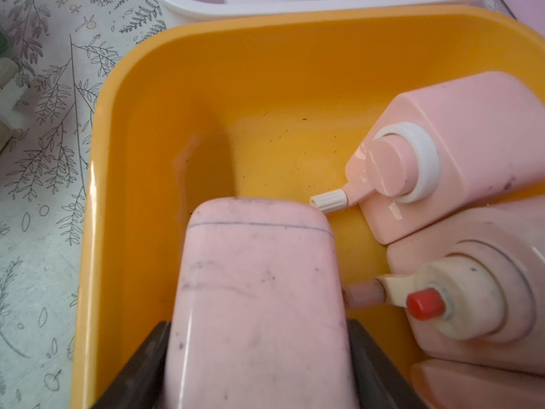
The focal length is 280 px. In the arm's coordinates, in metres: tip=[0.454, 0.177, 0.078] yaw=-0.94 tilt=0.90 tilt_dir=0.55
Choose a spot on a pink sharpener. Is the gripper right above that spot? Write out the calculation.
Pink sharpener: at (261, 311)
Where the gripper would land: (252, 339)
Error right in the picture ≈ 0.002 m
Error up in the picture ≈ 0.007 m
Picture right, in the arm's axes = (cos(yaw), sin(yaw)) = (cos(-0.94), sin(-0.94)) = (0.590, -0.808)
Picture up, in the arm's axes = (-sin(yaw), cos(yaw)) = (0.808, 0.590)
Move = error right × picture right + error up × picture up = 0.002 × (0.590, -0.808) + 0.007 × (0.808, 0.590) = (0.007, 0.003) m
Target = tip + move = (0.454, 0.177) + (0.007, 0.003) = (0.461, 0.180) m
Length of the move = √(0.007² + 0.003²) = 0.008 m
Lined up (within 0.02 m)? 0.008 < 0.02, so yes
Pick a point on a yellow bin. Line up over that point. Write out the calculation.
Yellow bin: at (160, 67)
Where the gripper would land: (252, 339)
Error right in the picture ≈ -0.048 m
Error up in the picture ≈ 0.116 m
Picture right, in the arm's axes = (cos(yaw), sin(yaw)) = (cos(-0.94), sin(-0.94)) = (0.590, -0.808)
Picture up, in the arm's axes = (-sin(yaw), cos(yaw)) = (0.808, 0.590)
Move = error right × picture right + error up × picture up = -0.048 × (0.590, -0.808) + 0.116 × (0.808, 0.590) = (0.065, 0.107) m
Target = tip + move = (0.454, 0.177) + (0.065, 0.107) = (0.519, 0.284) m
Length of the move = √(0.065² + 0.107²) = 0.125 m
Lined up before moving (within 0.02 m)? 0.125 ≥ 0.02, so no
